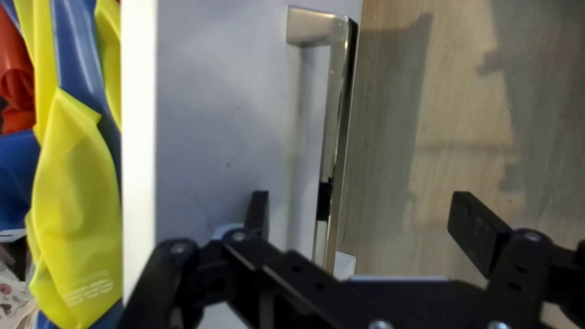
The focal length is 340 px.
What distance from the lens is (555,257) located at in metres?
0.114

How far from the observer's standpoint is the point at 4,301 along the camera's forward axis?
351 millimetres

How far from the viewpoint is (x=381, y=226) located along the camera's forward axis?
885mm

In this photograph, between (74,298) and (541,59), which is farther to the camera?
(541,59)

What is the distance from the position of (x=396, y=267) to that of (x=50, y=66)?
2.794ft

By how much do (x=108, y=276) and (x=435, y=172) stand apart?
74.4 cm

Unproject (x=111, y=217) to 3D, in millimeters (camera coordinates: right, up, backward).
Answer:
(-118, -33, -217)

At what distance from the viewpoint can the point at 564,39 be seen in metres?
0.651

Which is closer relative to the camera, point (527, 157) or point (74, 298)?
point (74, 298)

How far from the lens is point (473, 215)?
141 mm

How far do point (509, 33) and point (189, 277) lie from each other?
2.706 ft

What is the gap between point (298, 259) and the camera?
96 mm

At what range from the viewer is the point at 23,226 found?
0.821 ft

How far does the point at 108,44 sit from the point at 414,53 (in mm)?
748

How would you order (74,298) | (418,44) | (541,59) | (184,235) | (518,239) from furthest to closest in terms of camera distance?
(418,44) > (541,59) > (74,298) > (184,235) > (518,239)

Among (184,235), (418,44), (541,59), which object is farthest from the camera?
(418,44)

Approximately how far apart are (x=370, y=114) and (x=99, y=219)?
0.748 metres

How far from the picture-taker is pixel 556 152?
2.217 ft

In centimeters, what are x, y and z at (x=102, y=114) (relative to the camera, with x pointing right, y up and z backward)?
(-11.6, 3.1, -20.3)

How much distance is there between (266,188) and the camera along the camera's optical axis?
173 mm

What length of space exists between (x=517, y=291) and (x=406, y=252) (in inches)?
32.64

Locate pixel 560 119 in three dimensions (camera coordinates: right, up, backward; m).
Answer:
(0.525, 0.092, -0.666)

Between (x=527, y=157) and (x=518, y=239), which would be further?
(x=527, y=157)
